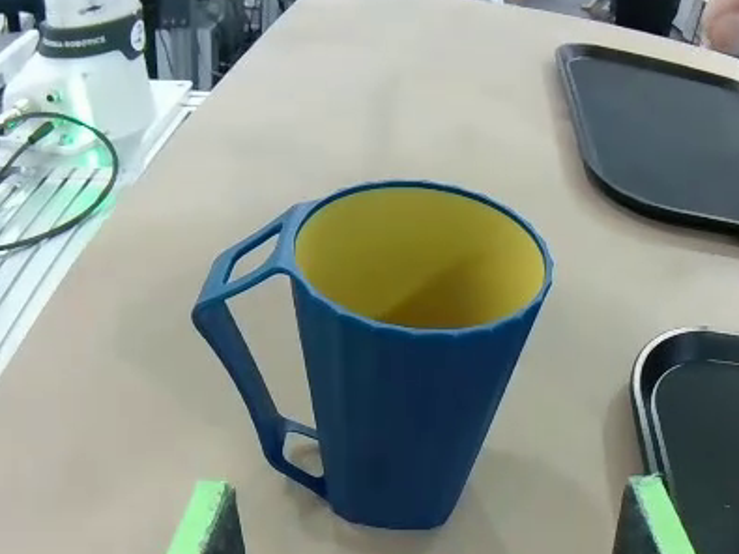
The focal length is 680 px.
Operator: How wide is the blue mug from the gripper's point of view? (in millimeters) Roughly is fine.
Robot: 100
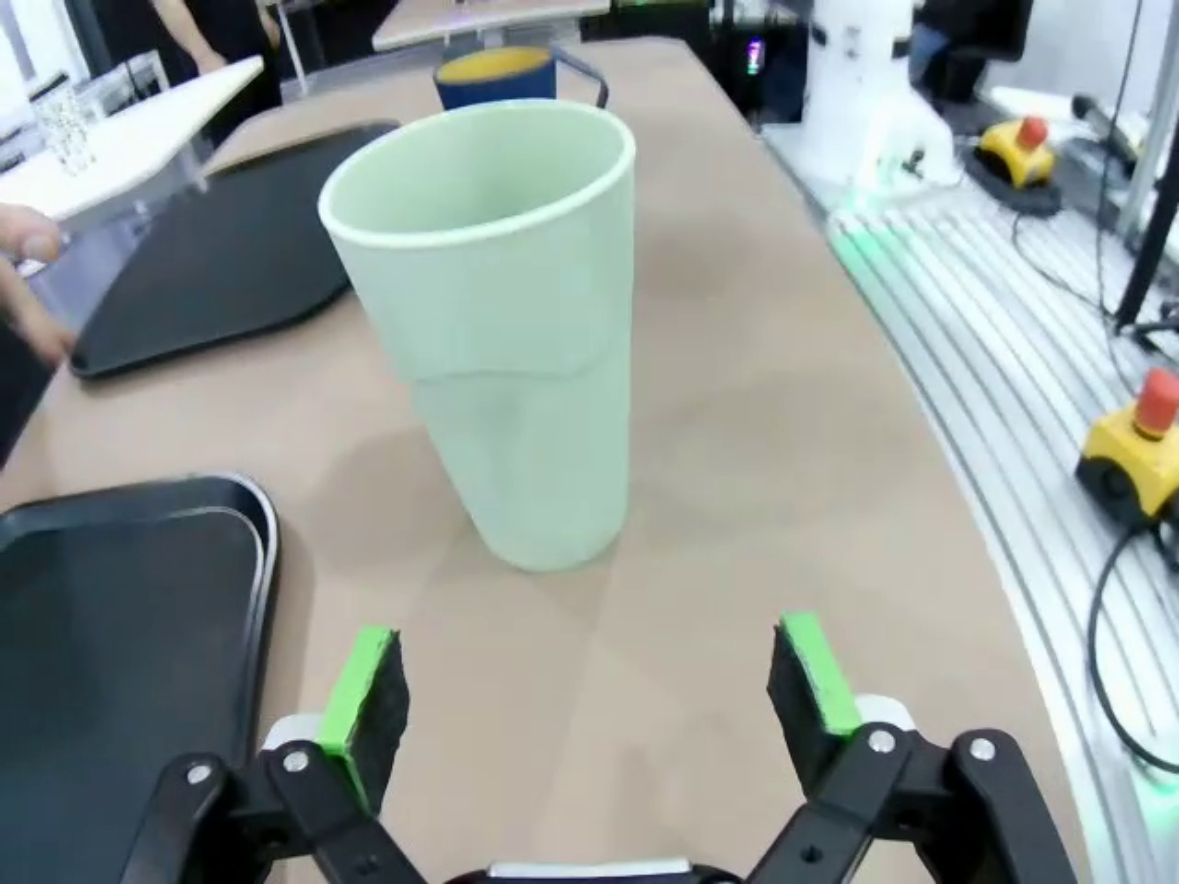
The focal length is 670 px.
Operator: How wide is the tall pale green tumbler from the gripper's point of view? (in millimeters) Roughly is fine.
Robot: 72
